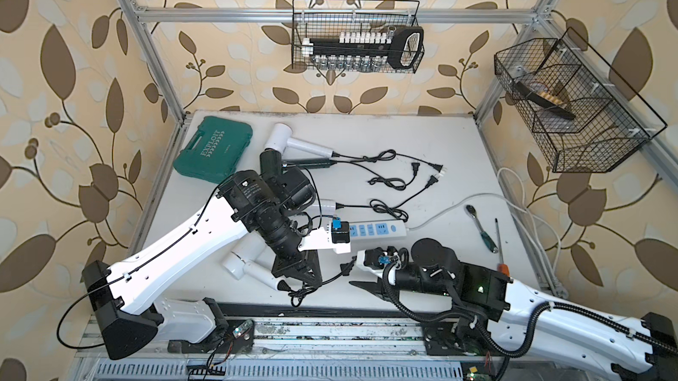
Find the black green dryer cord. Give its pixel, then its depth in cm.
(393, 183), 103.2 cm
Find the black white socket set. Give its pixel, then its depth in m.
(399, 46), 0.848 m
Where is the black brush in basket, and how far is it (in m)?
(558, 108), 0.761 m
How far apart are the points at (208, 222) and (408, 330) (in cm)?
60.7
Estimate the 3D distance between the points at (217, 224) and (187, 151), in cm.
69.6
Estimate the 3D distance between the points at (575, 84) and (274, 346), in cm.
96.9
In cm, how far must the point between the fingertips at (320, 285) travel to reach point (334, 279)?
3.0
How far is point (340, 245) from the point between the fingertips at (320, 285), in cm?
11.1
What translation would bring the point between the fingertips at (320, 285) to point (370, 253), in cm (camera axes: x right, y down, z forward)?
9.4, -6.3, -0.9
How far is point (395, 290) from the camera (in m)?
0.633
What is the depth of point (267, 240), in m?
0.541
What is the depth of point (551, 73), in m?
0.855
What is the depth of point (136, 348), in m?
0.437
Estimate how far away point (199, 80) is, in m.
1.151
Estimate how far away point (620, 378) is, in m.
0.481
